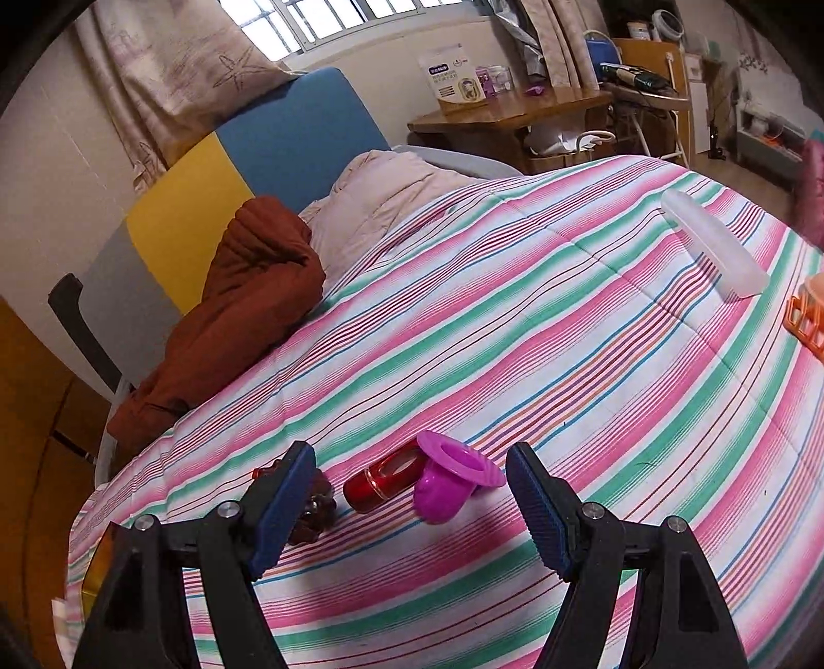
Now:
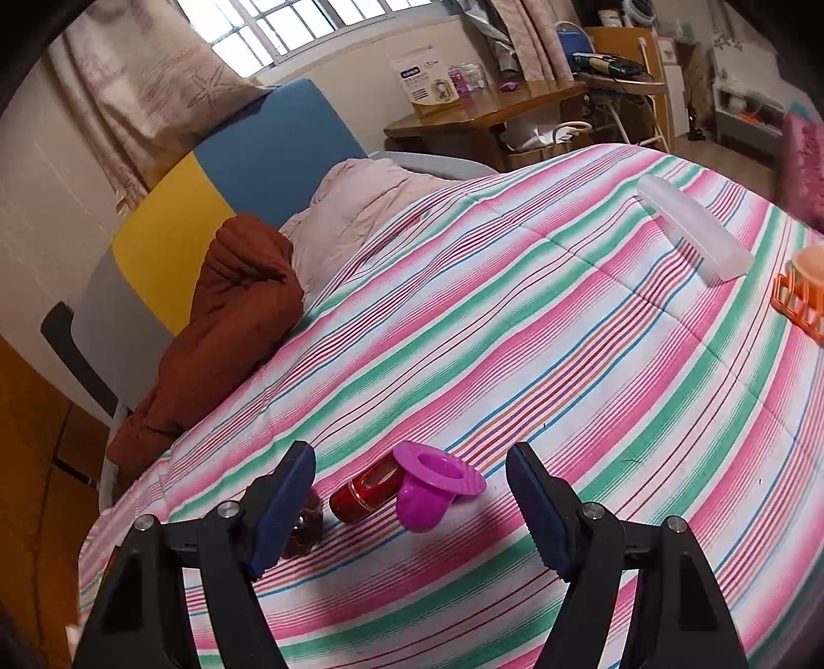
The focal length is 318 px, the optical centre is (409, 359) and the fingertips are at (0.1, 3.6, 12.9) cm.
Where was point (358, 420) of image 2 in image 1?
[375, 408]
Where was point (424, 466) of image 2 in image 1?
[447, 455]
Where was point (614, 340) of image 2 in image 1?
[633, 346]
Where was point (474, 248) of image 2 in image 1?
[499, 246]
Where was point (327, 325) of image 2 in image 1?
[345, 312]
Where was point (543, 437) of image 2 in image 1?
[563, 436]
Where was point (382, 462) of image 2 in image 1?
[401, 451]
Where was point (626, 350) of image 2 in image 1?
[645, 357]
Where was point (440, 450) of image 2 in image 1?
[460, 442]
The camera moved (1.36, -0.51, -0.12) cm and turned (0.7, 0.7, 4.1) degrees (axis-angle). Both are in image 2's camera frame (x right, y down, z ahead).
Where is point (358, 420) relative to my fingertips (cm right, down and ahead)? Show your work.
In image 1: (375, 408)
Lens distortion: small
Without the rotation = (375, 408) rotated by (-0.7, -0.7, -4.1) degrees = (375, 415)
Parallax in x = 375 - 358 = 17 px
Pixels from centre = 375 - 409 = -34 px
Depth = (focal length * move right - pixels from centre * move ahead) / parallax = (318 * 1.36 - (-34) * (-0.12)) / 17 = (432.48 - 4.08) / 17 = 428.4 / 17 = 25.2 cm
Right of the camera = (x - centre x) * depth / focal length = (358 - 409) * 25.2 / 318 = -4.0 cm
Down from the camera = (y - centre y) * depth / focal length = (420 - 359) * 25.2 / 318 = 4.8 cm
From the fingertips = (right, down, depth) - fingertips = (-4.0, 4.8, 25.2) - (0.1, 3.6, 12.9) = (-4.1, 1.2, 12.3) cm
Between the fingers? no
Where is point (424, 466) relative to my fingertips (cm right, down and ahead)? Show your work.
In image 1: (447, 455)
Lens distortion: small
Without the rotation = (447, 455) rotated by (-0.7, -0.7, -4.1) degrees = (450, 456)
Parallax in x = 450 - 424 = 26 px
Pixels from centre = 450 - 409 = 41 px
Depth = (focal length * move right - pixels from centre * move ahead) / parallax = (318 * 1.36 - 41 * (-0.12)) / 26 = (432.48 - (-4.92)) / 26 = 437.4 / 26 = 16.8 cm
Right of the camera: about 0.8 cm
Down from the camera: about 5.9 cm
From the fingertips = (right, down, depth) - fingertips = (0.8, 5.9, 16.8) - (0.1, 3.6, 12.9) = (0.7, 2.3, 3.9) cm
Between the fingers? no
